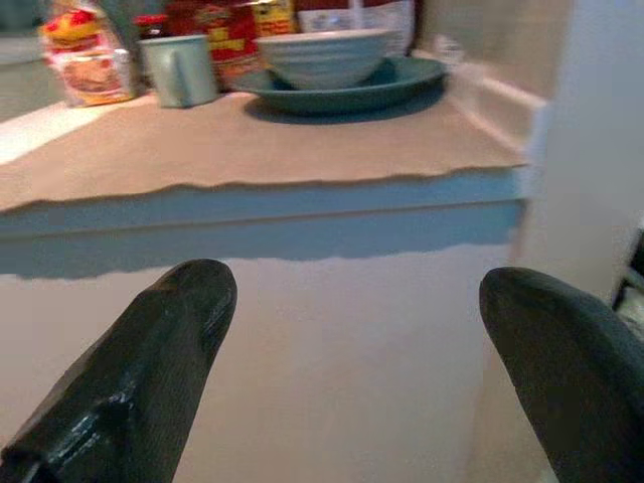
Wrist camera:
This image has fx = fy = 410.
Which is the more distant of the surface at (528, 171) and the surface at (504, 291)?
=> The surface at (528, 171)
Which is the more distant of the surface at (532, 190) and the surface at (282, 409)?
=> The surface at (282, 409)
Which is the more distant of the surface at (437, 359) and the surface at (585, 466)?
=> The surface at (437, 359)
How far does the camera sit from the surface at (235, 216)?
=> Around 282 mm
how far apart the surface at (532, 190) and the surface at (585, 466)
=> Around 254 mm
